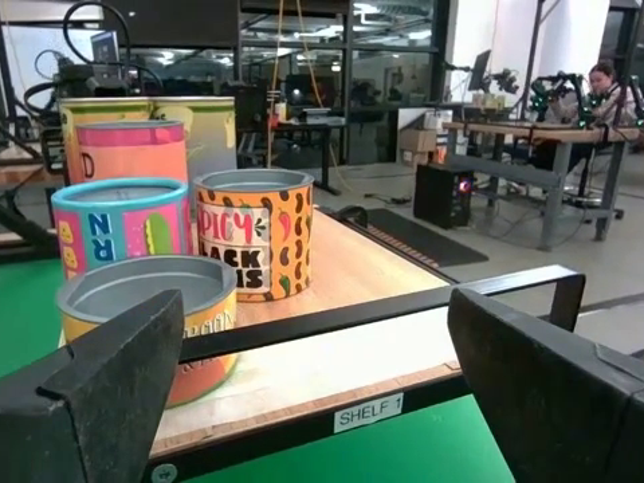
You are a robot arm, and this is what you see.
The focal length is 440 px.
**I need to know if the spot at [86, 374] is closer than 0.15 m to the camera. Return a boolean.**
true

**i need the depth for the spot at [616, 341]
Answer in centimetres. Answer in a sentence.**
The z-distance from the camera to the spot at [616, 341] is 206.7 cm.

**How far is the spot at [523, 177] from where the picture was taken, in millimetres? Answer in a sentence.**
Looking through the camera, the spot at [523, 177] is about 3299 mm away.

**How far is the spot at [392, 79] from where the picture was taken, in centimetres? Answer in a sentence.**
From where the picture was taken, the spot at [392, 79] is about 525.9 cm away.

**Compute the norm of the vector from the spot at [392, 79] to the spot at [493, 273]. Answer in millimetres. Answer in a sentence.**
The distance separating the spot at [392, 79] and the spot at [493, 273] is roughly 3280 mm.

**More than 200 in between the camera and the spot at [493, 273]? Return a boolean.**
false

